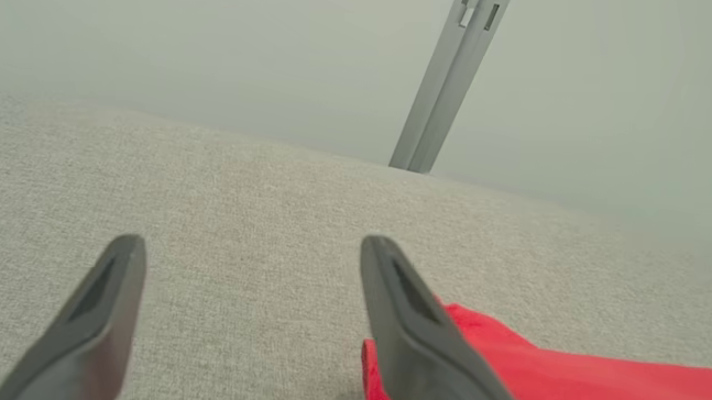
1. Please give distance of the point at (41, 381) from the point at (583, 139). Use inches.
31.9 in
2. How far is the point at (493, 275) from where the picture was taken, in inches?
15.2 in
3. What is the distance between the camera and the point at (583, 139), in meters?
0.794 m
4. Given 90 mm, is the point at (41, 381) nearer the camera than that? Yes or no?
yes
